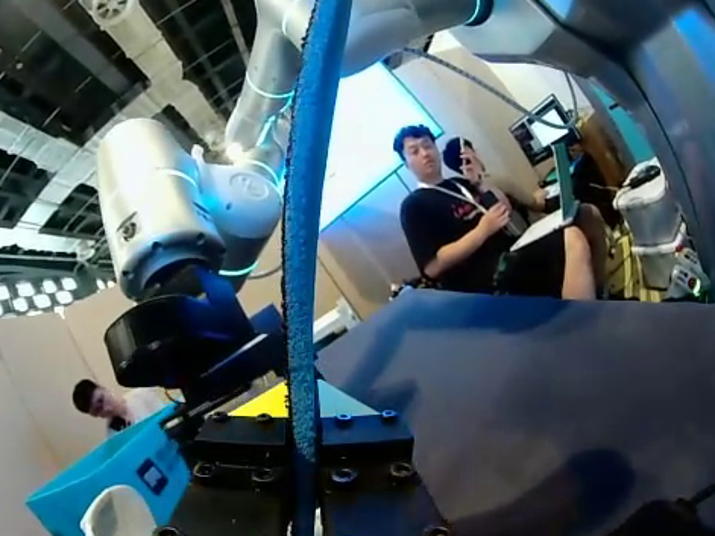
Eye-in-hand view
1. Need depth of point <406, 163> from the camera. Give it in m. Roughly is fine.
1.41 m.
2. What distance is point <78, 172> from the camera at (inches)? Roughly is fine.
140 in.
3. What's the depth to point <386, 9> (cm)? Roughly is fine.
28 cm.
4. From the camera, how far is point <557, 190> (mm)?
1654 mm.
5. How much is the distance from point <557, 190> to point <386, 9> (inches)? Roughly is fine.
72 in.
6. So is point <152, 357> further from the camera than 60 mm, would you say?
Yes.
